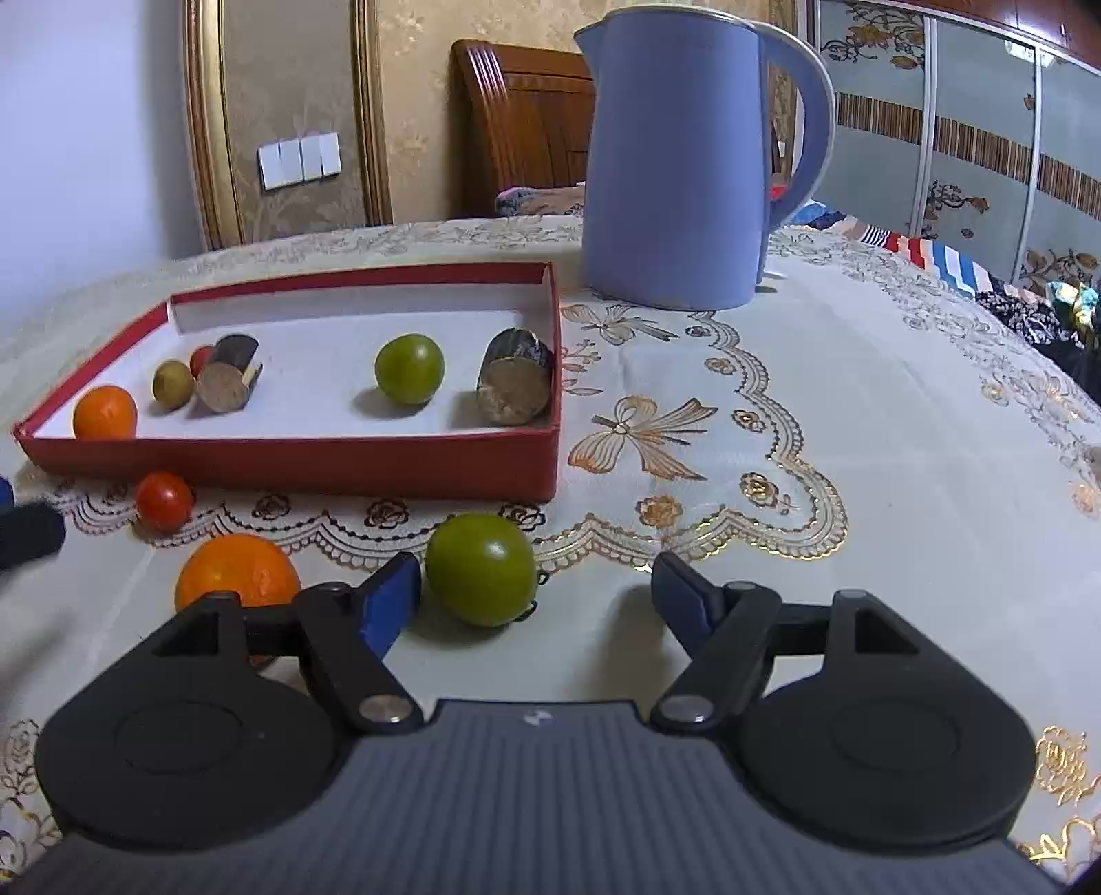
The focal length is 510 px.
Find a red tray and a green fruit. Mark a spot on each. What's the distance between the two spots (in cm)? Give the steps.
Red tray: pixel (323, 390), depth ≈ 26.9 cm
Green fruit: pixel (479, 560), depth ≈ 12.5 cm
Gap in the image plane ≈ 11.9 cm
Depth gap = 26.9 - 12.5 = 14.4 cm
Distance = sqrt(gap in the image plane^2 + depth gap^2) = sqrt(11.9^2 + 14.4^2) = 18.7 cm
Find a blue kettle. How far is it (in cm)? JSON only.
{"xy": [682, 215], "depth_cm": 33.2}
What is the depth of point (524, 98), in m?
1.103
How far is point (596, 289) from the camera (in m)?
0.393
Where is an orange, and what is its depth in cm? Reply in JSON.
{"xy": [250, 566], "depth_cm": 13.5}
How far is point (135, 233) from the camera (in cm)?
73.8
